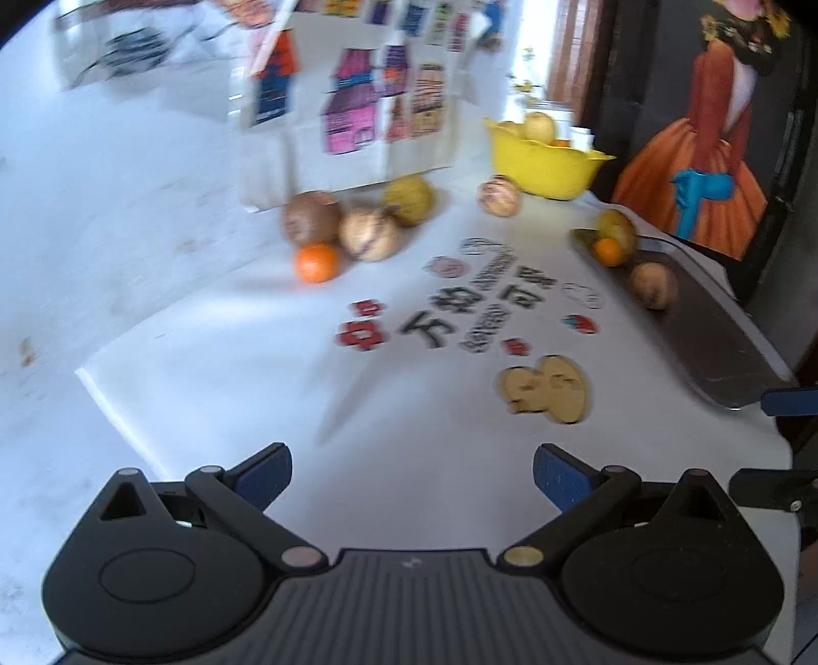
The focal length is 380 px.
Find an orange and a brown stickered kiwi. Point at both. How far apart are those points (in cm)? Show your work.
Orange: at (316, 264), depth ≈ 27.5 cm
Brown stickered kiwi: at (311, 220), depth ≈ 29.3 cm
Offset across the image ≈ 4.4 cm
Depth offset = 29.3 − 27.5 = 1.8 cm
Straight-line distance = √(offset across the image² + depth offset²) = √(4.4² + 1.8²) = 4.8 cm
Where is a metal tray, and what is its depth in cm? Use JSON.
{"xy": [705, 333], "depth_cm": 31.2}
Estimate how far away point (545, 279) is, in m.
0.34
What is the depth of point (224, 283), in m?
0.27
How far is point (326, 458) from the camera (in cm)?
17.7
